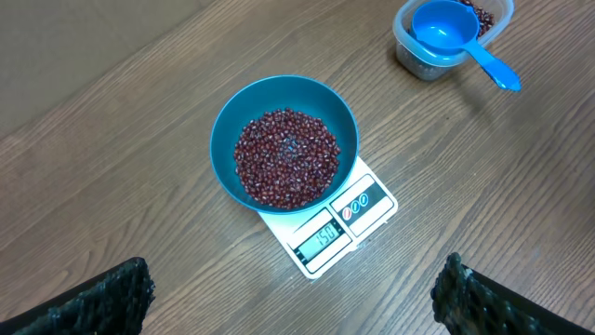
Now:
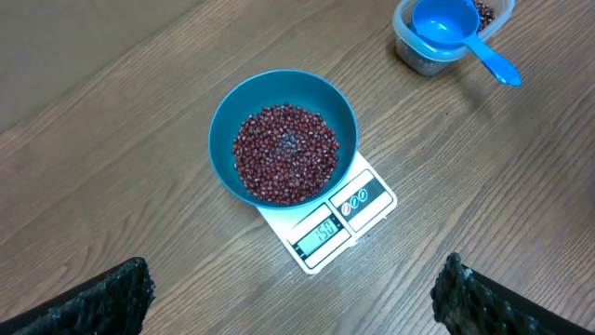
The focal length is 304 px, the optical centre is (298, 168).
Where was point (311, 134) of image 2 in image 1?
[312, 139]
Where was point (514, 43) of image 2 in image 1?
[514, 48]
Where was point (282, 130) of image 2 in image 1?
[283, 135]
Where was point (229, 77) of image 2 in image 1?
[230, 82]
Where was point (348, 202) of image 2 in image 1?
[348, 207]
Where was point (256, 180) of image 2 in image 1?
[257, 185]
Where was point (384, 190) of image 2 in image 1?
[385, 194]
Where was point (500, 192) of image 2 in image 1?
[501, 196]
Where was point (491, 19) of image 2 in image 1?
[490, 24]
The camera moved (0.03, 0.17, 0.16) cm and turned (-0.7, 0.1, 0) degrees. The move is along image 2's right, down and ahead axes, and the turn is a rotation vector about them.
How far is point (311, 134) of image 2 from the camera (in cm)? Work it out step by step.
Match in image 1: (312, 139)
Lens distortion: small
Without the rotation = (312, 139) rotated by (0.7, -0.1, 0) degrees = (311, 135)
Parallax in y = 135 - 134 = 1 px, too small to triangulate
Depth ≈ 39.1 cm
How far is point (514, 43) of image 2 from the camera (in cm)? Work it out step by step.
Match in image 1: (514, 48)
Lens distortion: small
Without the rotation = (514, 48) rotated by (0.7, -0.1, 0) degrees = (514, 44)
Parallax in y = 44 - 43 = 1 px, too small to triangulate
Depth ≈ 47.2 cm
